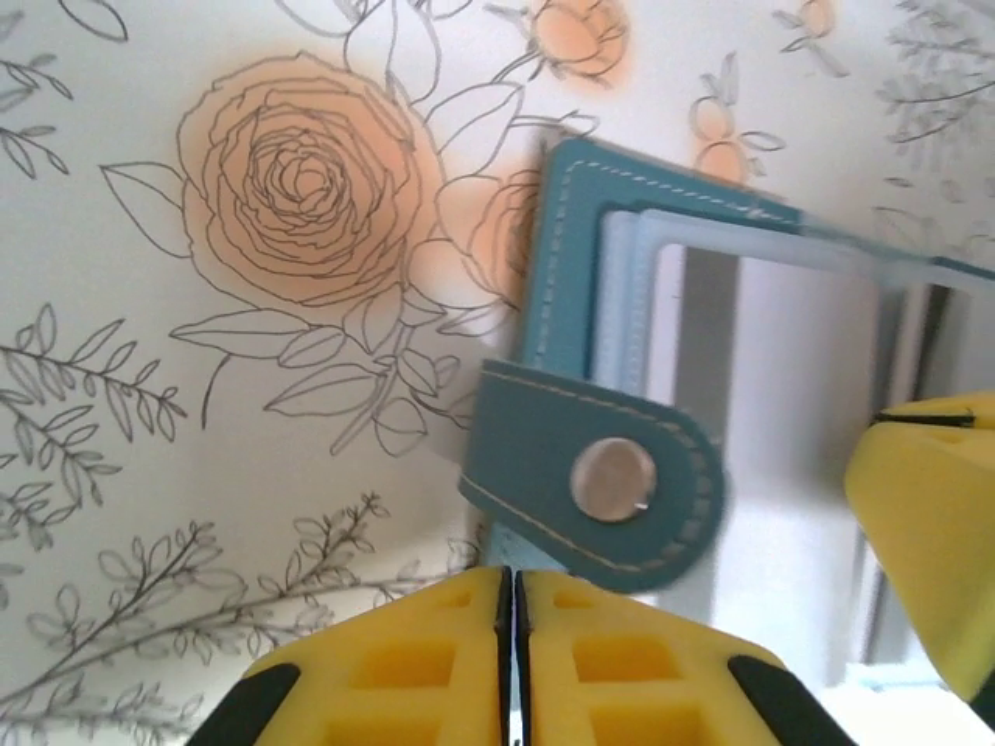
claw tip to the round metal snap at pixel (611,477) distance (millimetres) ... 40
